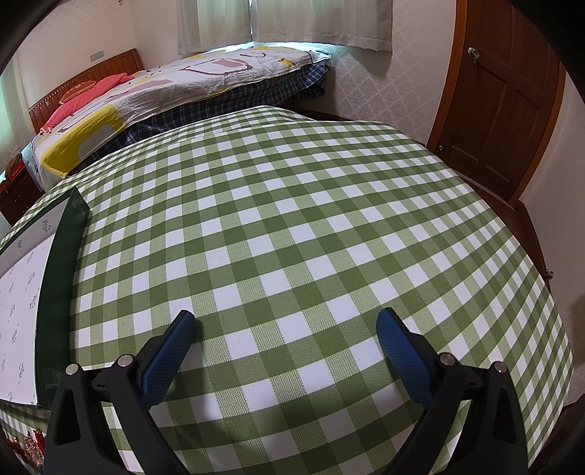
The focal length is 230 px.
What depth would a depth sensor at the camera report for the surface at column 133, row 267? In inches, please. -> 5.3 in
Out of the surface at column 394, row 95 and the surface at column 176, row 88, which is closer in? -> the surface at column 176, row 88
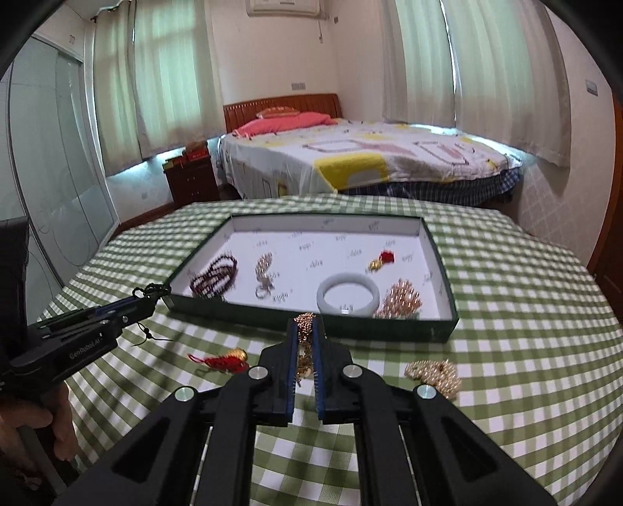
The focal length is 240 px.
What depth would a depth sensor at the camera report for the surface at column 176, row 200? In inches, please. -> 77.0 in
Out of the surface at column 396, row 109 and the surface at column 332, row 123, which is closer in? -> the surface at column 396, row 109
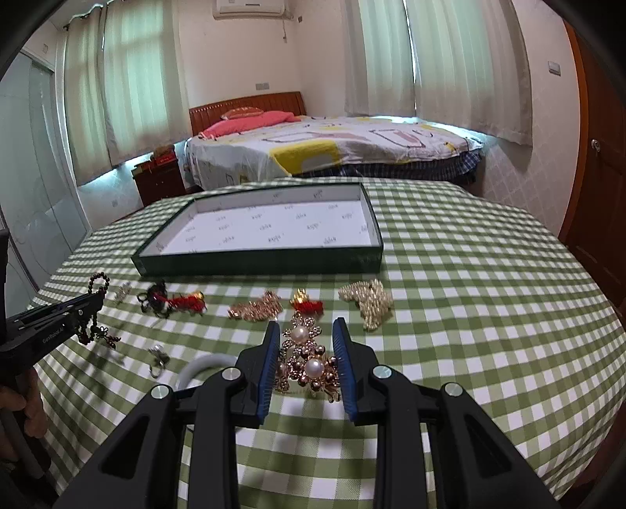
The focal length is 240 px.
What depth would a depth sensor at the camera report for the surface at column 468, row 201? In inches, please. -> 15.2 in
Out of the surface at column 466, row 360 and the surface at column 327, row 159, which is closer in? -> the surface at column 466, row 360
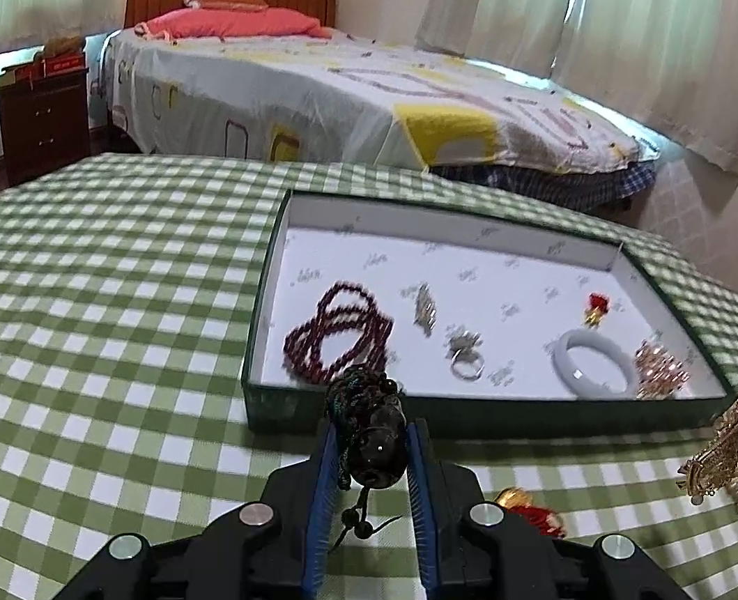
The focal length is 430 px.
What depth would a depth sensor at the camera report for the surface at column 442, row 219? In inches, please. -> 14.2 in
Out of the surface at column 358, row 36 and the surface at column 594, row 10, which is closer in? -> the surface at column 594, row 10
